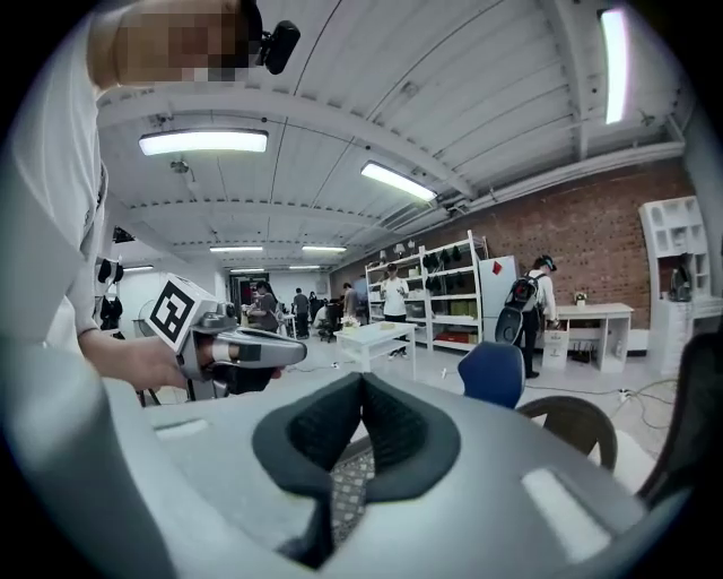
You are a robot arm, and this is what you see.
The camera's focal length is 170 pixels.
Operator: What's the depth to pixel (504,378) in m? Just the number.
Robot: 0.73
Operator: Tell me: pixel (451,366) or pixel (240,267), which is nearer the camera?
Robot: pixel (451,366)
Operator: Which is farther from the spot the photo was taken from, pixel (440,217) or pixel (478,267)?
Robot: pixel (440,217)
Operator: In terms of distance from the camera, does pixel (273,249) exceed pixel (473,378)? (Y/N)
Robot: Y.
